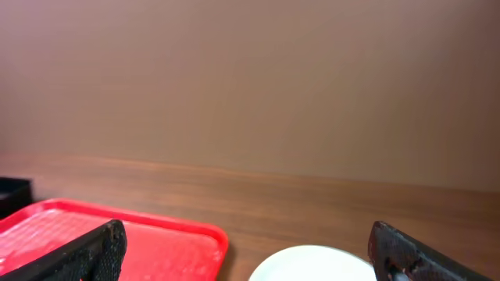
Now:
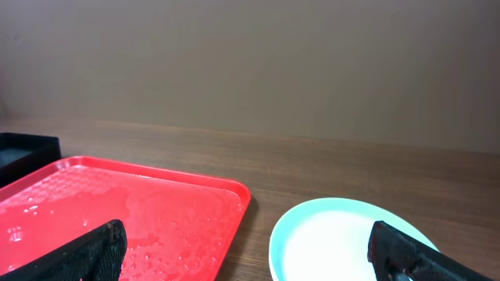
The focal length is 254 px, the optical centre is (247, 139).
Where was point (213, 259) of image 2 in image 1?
out of view
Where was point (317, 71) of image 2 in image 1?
[293, 112]
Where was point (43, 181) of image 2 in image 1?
[11, 230]
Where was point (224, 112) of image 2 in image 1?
[204, 150]
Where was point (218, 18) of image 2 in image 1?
[198, 62]
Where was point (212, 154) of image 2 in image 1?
[191, 194]
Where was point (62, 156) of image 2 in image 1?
[34, 200]
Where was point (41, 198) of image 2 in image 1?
[8, 250]
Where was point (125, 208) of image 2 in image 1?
hidden
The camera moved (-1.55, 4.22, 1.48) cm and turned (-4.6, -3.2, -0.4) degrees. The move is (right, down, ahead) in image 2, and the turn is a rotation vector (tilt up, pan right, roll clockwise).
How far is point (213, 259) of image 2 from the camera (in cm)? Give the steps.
Match in image 1: out of view, so can't triangulate
Depth by eye ≈ 30.2 cm
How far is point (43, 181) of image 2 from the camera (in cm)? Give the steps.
Match in image 1: (11, 230)
Lens distortion: small
With the camera's turn undone = (11, 230) rotated by (4.6, 3.2, 0.4) degrees = (41, 202)
Shift in y = 202 − 181 = 21 px
Pixels from centre = 202 − 139 = 63 px
Depth = (focal length × move down − pixels from centre × move ahead) / shift = (254 × 4.22 − 63 × 1.48) / 21 = (1071.88 − 93.24) / 21 = 978.64 / 21 = 46.6 cm
